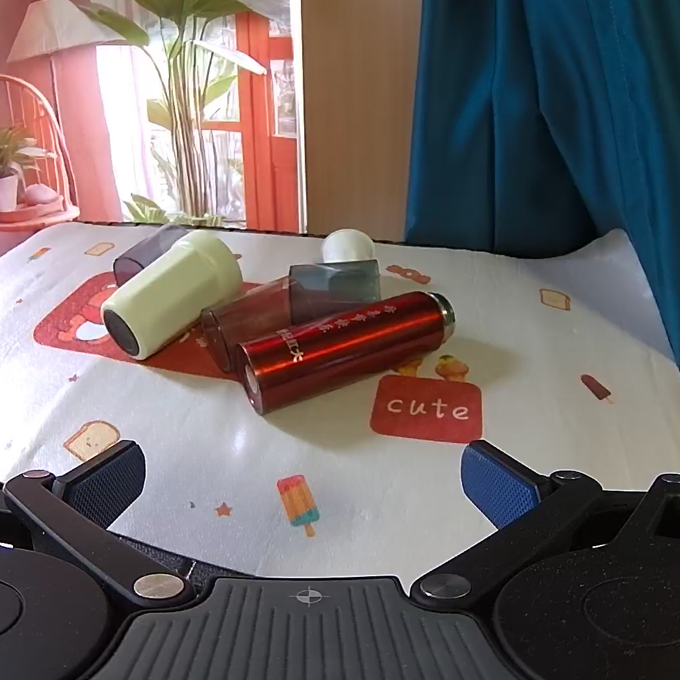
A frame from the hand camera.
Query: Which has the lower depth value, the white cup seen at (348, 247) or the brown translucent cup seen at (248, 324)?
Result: The brown translucent cup, I think.
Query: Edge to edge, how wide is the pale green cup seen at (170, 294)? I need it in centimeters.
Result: Around 7.4 centimeters, I'd say.
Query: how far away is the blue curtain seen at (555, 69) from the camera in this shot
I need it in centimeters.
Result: Maybe 40.6 centimeters.
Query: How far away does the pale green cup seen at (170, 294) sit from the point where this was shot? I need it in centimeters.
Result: It's roughly 44.8 centimeters from the lens.
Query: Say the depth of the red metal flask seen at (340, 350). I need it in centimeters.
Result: The red metal flask seen at (340, 350) sits about 39.2 centimeters away.
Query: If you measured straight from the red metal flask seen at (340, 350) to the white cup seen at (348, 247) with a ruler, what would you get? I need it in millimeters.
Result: It comes to 181 millimeters.
